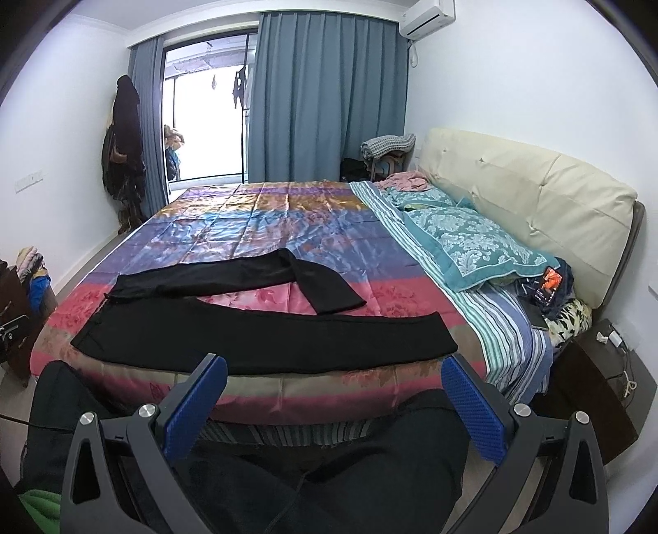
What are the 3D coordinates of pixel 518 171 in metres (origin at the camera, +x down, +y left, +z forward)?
(-0.490, -0.829, 0.818)

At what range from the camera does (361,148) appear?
2.458 meters

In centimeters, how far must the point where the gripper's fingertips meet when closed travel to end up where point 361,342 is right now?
39.0

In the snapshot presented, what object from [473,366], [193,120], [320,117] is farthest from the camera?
[193,120]

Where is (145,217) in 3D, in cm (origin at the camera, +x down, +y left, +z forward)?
(-76.2, 221.3, 231.4)

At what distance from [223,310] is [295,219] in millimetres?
707

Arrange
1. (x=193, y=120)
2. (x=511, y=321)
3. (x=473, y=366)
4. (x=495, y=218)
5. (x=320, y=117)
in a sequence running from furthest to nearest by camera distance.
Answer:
1. (x=193, y=120)
2. (x=320, y=117)
3. (x=495, y=218)
4. (x=511, y=321)
5. (x=473, y=366)

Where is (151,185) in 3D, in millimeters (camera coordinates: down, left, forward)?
(-1110, 2081, 2198)

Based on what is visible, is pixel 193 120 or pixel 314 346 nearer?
pixel 314 346

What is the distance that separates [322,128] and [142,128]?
1.997 meters

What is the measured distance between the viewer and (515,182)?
2.766 ft

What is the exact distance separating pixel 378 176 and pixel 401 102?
998mm

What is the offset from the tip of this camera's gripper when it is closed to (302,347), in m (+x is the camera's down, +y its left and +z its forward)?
(0.093, 0.060, 0.356)

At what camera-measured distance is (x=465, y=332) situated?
20.99 inches

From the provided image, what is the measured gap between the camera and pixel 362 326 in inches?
21.51

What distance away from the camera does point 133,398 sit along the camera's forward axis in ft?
1.195

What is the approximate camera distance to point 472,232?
2.732 ft

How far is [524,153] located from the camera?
2.566 feet

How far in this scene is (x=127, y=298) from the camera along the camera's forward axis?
1.748 feet

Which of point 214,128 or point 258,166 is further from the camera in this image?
point 214,128

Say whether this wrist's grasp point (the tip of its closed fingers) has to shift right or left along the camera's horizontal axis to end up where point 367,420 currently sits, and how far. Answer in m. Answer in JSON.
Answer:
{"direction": "right", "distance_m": 0.072}

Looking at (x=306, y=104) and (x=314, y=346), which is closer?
(x=314, y=346)

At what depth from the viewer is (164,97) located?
199.8 cm

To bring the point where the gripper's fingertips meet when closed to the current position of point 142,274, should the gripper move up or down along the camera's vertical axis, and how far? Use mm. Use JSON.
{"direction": "up", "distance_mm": 62}

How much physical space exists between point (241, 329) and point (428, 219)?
35.64 inches

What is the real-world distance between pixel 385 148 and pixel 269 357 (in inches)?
93.22

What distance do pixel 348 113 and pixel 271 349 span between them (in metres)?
2.637
